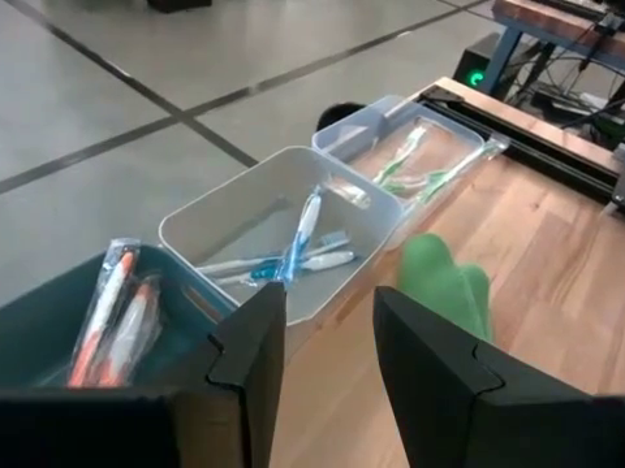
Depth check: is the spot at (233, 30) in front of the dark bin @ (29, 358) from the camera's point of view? Nope
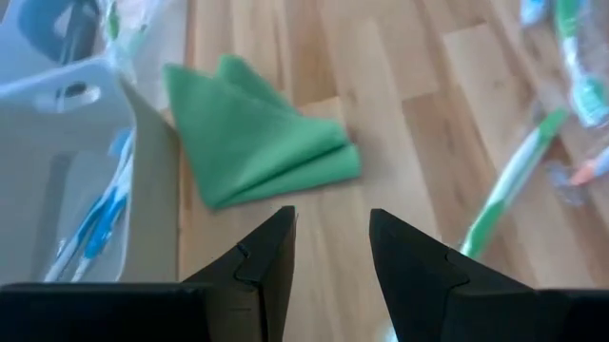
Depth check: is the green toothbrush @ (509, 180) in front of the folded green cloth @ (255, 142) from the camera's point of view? Yep
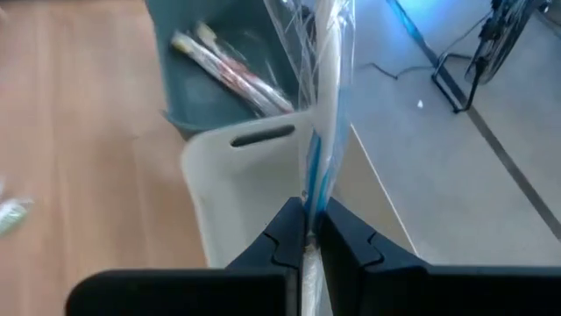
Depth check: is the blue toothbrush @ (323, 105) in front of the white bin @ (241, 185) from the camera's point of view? Yep
